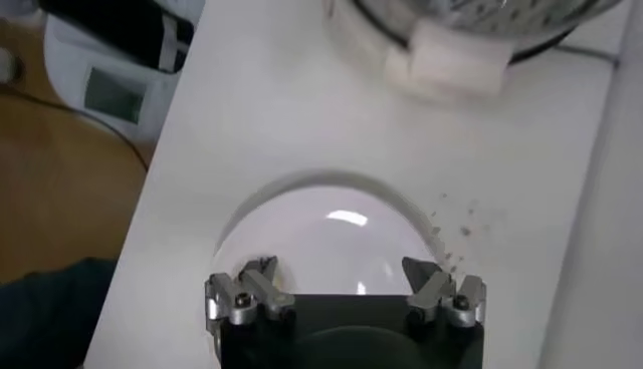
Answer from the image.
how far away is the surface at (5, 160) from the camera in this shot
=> ~1.217 metres.
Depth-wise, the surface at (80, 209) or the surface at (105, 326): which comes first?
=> The surface at (105, 326).
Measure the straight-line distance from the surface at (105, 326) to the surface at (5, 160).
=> ~1.220 metres.
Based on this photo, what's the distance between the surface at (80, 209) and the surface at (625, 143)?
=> ~1.540 metres.
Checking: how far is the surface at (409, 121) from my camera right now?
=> ~0.469 metres.
